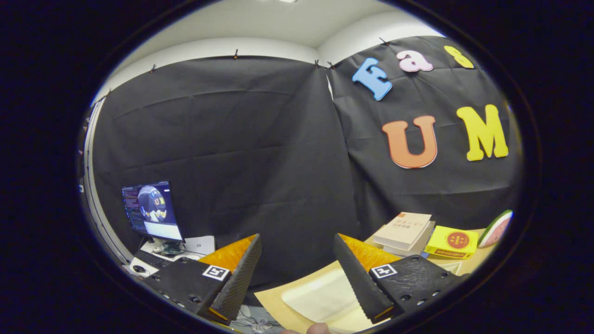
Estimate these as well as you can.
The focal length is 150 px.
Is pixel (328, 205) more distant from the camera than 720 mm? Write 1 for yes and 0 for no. 1
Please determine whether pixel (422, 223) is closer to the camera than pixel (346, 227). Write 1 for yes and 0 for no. 1
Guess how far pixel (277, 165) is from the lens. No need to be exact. 834 mm
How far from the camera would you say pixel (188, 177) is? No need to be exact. 625 mm
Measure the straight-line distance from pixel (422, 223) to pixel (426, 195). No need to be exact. 258 mm
